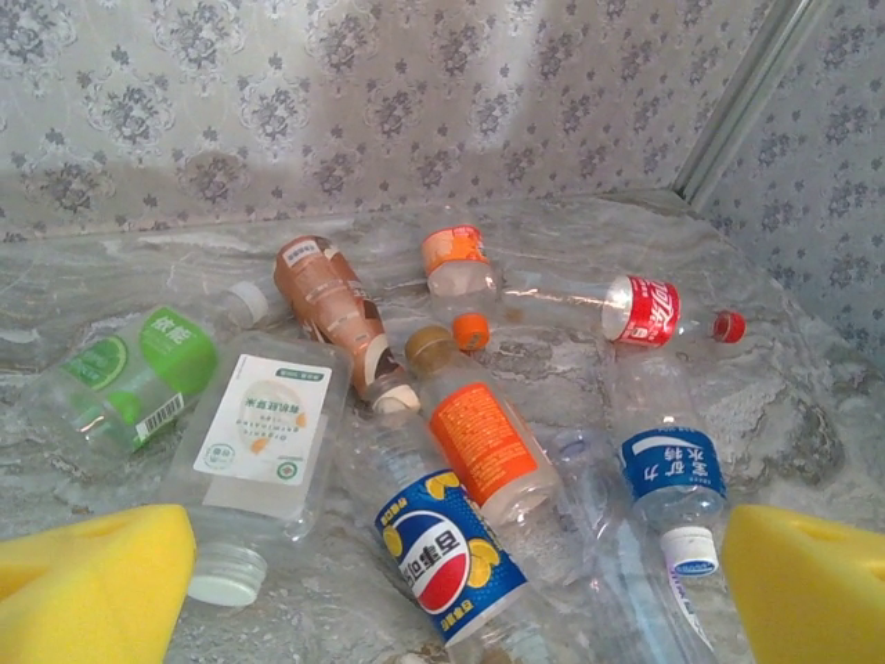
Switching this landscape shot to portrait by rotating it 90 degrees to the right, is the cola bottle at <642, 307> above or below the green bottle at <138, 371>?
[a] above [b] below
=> b
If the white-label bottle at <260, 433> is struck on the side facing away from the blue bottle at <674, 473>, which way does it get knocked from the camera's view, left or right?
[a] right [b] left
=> a
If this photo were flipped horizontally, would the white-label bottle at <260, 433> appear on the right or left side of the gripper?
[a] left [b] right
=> b
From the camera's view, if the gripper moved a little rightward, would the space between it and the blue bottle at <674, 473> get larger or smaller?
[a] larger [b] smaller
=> b
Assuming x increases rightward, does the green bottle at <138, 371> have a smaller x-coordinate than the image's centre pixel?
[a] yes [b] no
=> a
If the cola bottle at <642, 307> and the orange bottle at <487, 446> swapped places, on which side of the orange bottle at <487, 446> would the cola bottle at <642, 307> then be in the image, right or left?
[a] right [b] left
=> b
